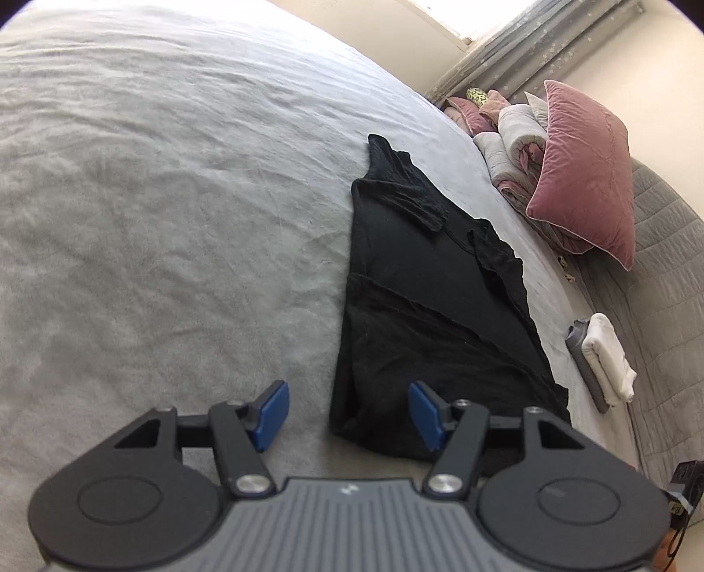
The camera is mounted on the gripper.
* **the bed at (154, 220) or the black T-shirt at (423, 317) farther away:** the black T-shirt
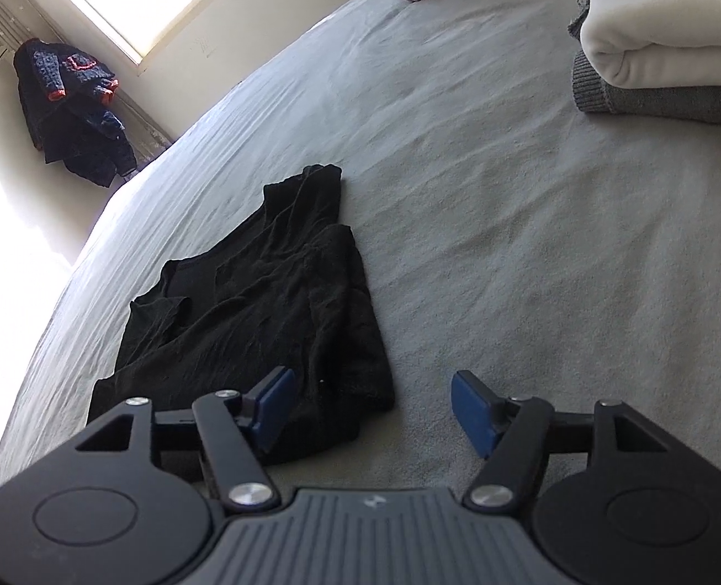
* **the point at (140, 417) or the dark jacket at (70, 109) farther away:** the dark jacket at (70, 109)
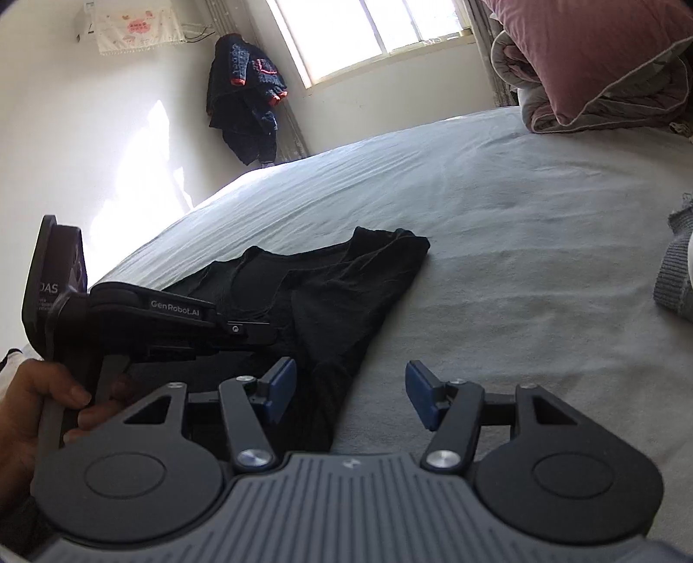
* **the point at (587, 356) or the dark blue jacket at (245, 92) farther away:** the dark blue jacket at (245, 92)
